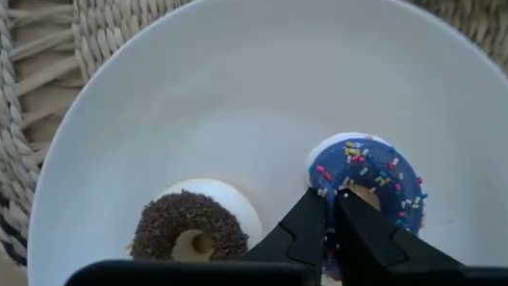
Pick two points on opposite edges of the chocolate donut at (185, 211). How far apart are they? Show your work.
Physical size ≈ 3.8 cm
Edges: (138, 225), (240, 226)
Size in pixels = √((240 - 138)² + (226 - 225)²) = 102 px
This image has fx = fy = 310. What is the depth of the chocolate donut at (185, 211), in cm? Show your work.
Distance from the camera = focal length × physical size / size in pixels = 310 × 3.8 / 102 = 11.5 cm
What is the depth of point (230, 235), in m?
0.111
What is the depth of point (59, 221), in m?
0.120
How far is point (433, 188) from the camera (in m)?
0.132
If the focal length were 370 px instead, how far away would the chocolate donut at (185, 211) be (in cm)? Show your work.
Distance from the camera = focal length × physical size / size in pixels = 370 × 3.8 / 102 = 13.8 cm
